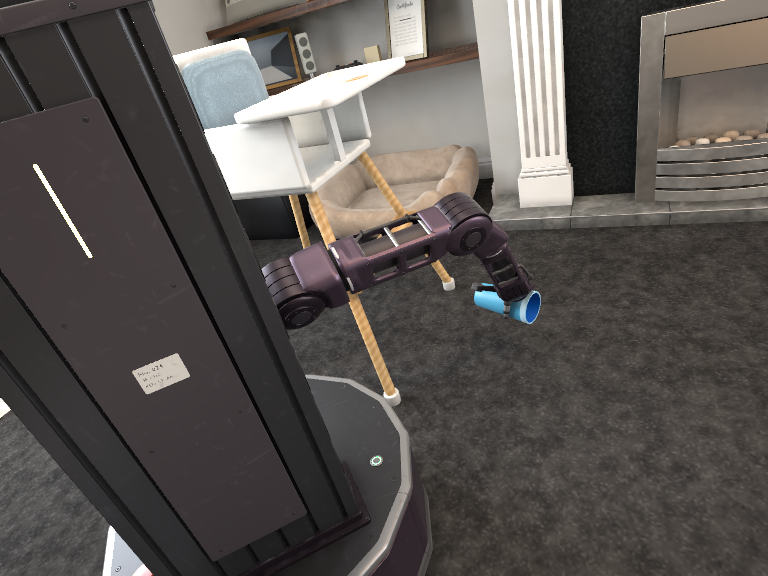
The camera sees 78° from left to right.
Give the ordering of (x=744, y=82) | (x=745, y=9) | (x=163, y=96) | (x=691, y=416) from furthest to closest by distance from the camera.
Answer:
(x=744, y=82) > (x=745, y=9) > (x=691, y=416) > (x=163, y=96)

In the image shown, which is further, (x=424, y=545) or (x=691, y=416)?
(x=691, y=416)

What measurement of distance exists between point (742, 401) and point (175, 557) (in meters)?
1.096

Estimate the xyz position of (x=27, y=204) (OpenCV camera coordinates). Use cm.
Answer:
(-29.0, -6.8, 38.8)

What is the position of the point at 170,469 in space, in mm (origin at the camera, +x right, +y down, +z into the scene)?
(-241, 205, 539)

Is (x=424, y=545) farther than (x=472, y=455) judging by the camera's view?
No

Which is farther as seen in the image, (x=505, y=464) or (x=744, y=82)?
(x=744, y=82)

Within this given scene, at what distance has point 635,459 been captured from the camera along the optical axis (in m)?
0.948

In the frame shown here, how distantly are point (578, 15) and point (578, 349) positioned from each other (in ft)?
3.684

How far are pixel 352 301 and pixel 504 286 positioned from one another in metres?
0.380

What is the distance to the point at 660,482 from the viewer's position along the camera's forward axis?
2.942ft

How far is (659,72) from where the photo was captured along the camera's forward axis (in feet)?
4.944

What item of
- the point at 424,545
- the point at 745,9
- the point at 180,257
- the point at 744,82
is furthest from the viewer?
the point at 744,82

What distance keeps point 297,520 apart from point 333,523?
0.188 ft

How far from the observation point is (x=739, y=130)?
5.398ft

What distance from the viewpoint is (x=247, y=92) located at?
1.274 m

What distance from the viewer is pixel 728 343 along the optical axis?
3.761 ft

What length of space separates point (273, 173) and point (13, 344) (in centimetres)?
72.8

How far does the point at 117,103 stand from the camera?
0.386 meters

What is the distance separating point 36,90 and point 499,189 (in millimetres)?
1921

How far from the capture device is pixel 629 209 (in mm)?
1719

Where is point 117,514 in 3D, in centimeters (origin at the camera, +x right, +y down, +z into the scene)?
(-30.1, 25.5, 53.9)

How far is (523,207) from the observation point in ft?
6.336
